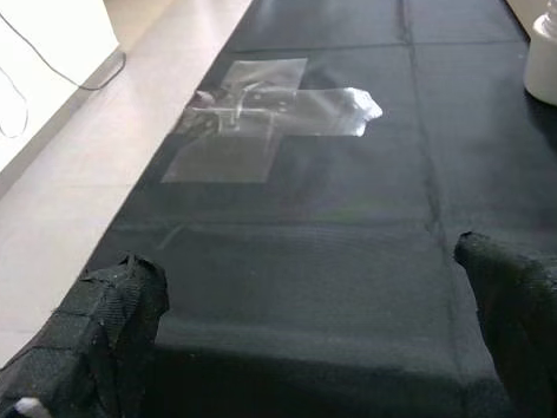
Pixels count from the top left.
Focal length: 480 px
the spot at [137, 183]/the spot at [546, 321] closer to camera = spot at [546, 321]
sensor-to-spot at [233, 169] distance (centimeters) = 26.1
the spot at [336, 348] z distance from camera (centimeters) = 17.2
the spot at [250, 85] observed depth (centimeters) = 33.6
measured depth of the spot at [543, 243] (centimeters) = 19.4
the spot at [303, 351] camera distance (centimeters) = 17.3
